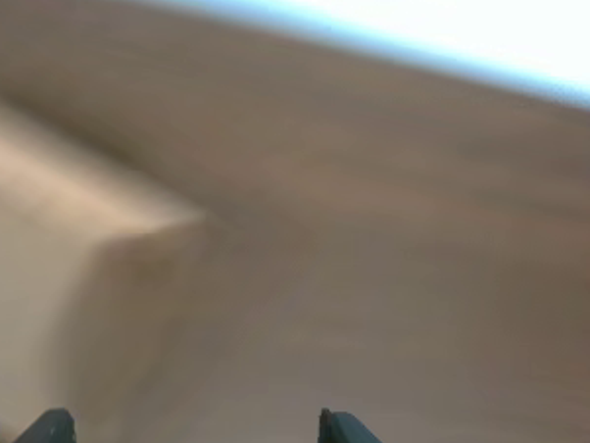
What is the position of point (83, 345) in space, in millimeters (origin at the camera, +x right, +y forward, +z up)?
(-136, 395, -80)

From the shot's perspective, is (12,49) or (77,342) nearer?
(77,342)

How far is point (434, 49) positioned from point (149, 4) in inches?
9.00

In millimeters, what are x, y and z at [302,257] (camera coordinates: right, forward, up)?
(4, 454, -25)

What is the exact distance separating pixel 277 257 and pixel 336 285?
46 mm

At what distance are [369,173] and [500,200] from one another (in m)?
0.106

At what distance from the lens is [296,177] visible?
0.467 metres

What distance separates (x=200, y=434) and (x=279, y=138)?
0.700 feet

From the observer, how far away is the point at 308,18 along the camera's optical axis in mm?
502

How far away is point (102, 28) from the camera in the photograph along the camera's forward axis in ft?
1.474

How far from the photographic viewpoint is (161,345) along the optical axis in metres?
0.410

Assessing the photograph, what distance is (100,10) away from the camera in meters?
0.452

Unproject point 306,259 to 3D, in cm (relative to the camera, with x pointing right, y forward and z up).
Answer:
(0.7, 45.4, -2.7)

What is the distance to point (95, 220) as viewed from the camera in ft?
1.291

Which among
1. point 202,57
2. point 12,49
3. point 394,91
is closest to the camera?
point 12,49

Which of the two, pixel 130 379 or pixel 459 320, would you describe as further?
pixel 459 320

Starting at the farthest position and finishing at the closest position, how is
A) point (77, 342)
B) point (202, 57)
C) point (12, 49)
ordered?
point (202, 57) > point (12, 49) > point (77, 342)

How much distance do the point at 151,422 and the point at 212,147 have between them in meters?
0.191

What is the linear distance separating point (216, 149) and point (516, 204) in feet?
0.772

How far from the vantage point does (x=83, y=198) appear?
0.374 m

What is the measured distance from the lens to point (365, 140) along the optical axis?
49.1cm

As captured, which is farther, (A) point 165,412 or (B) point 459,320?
(B) point 459,320

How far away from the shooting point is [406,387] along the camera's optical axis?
45.4 cm
